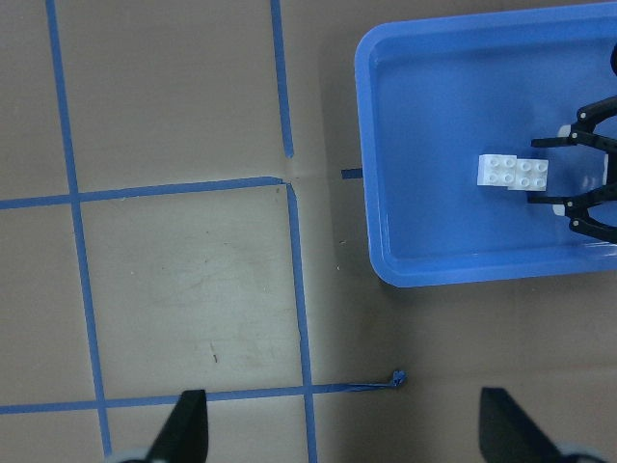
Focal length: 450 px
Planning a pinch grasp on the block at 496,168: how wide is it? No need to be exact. 36 millimeters
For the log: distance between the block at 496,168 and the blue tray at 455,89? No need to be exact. 95 millimeters
